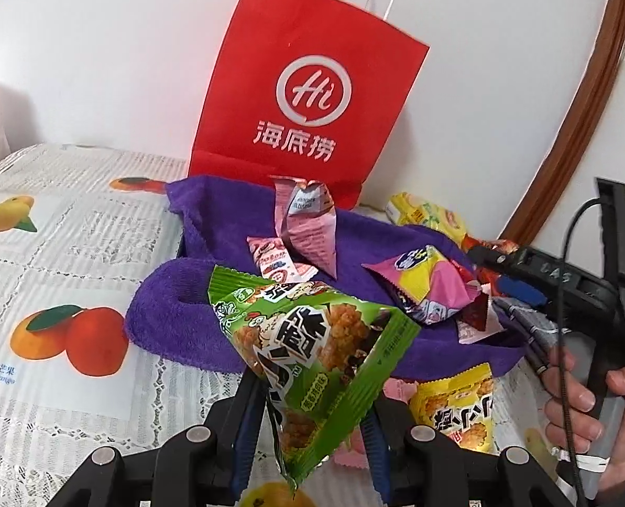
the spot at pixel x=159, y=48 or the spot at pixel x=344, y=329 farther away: The spot at pixel x=159, y=48.
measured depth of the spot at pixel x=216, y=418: 8.0 centimeters.
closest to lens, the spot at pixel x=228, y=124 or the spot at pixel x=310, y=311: The spot at pixel x=310, y=311.
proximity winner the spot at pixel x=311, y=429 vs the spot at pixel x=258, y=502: The spot at pixel x=311, y=429.
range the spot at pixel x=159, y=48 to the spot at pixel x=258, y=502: 50.0 centimeters.
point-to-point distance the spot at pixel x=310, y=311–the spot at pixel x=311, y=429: 3.7 centimeters.
